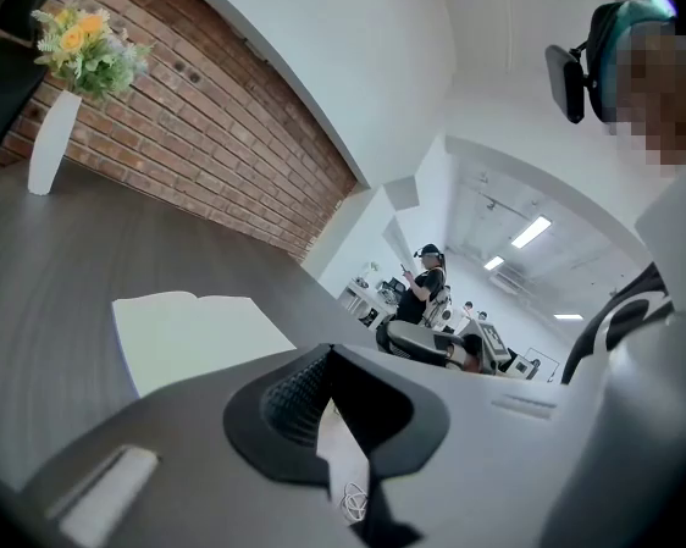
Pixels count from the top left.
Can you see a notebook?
yep
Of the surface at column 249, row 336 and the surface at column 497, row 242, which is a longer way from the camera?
the surface at column 497, row 242
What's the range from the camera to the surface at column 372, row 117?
2.5 feet
